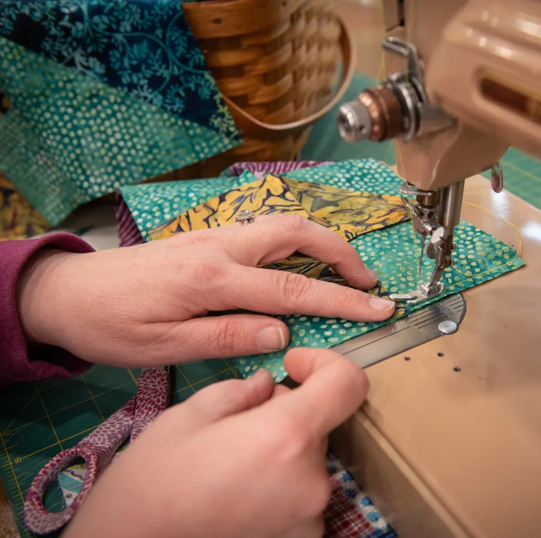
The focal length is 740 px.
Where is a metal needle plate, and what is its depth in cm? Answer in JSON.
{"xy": [403, 332], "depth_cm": 35.3}
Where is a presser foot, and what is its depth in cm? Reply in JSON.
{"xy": [418, 294], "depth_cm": 36.7}
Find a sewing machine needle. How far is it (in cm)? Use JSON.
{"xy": [421, 259], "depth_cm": 36.2}
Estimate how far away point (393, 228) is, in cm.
41.7
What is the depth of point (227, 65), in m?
0.472
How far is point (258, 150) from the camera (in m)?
0.524
